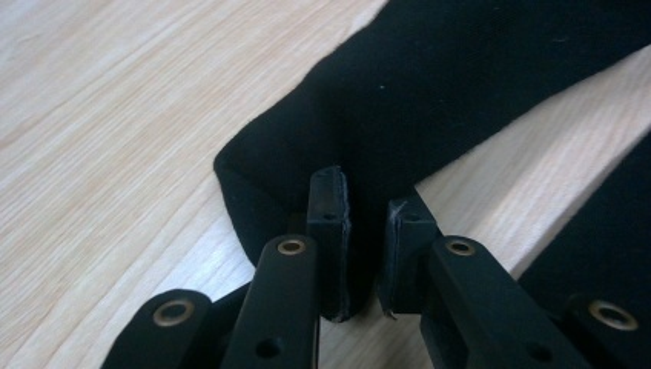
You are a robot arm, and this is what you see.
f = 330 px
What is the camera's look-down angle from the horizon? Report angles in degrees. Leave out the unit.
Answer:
64
